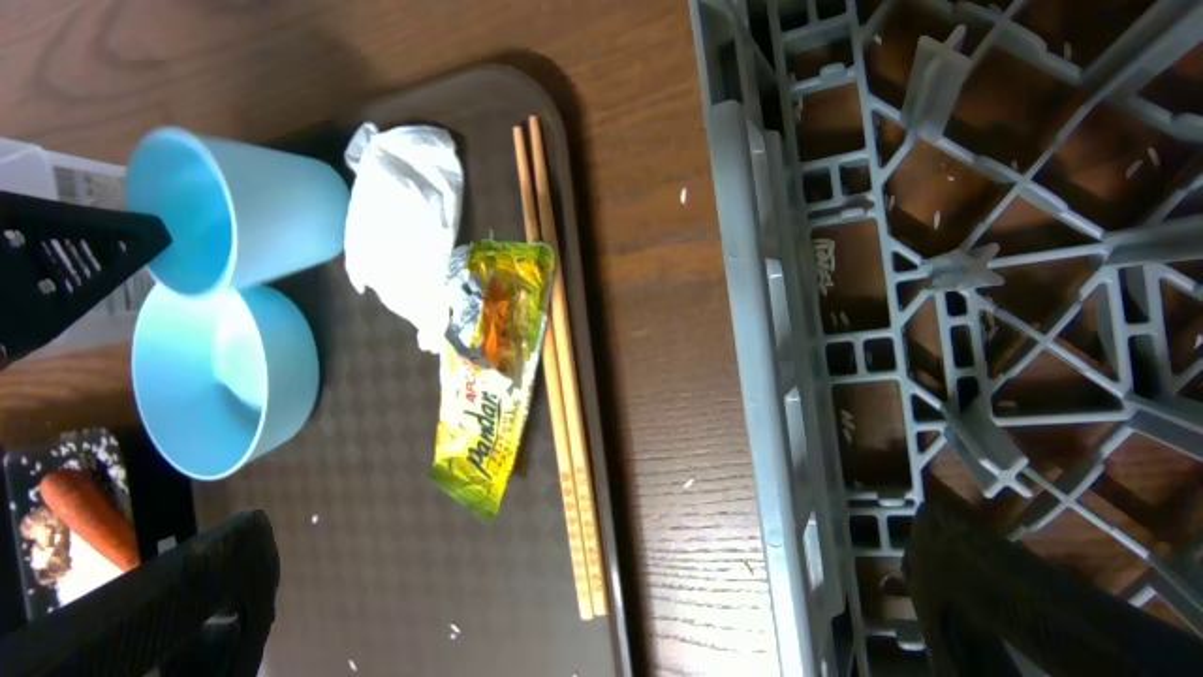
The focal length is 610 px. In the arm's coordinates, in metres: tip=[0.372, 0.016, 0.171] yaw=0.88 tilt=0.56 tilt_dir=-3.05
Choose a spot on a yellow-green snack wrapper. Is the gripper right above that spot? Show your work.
Yellow-green snack wrapper: pixel (502, 273)
Where the gripper would land: (767, 404)
Error right in the image ≈ -0.103 m
Error up in the image ≈ 0.054 m
Image right, in the arm's axes = (cos(yaw), sin(yaw)) = (cos(0.88), sin(0.88)) = (0.637, 0.771)
Image up, in the arm's axes = (-sin(yaw), cos(yaw)) = (-0.771, 0.637)
Move = error right × image right + error up × image up = -0.103 × (0.637, 0.771) + 0.054 × (-0.771, 0.637) = (-0.107, -0.045) m
Target = tip + move = (0.372, 0.016) + (-0.107, -0.045) = (0.265, -0.029) m
Distance to move = √((-0.107)² + (-0.045)²) = 0.116 m
Lined up (within 0.02 m)? 0.116 ≥ 0.02, so no
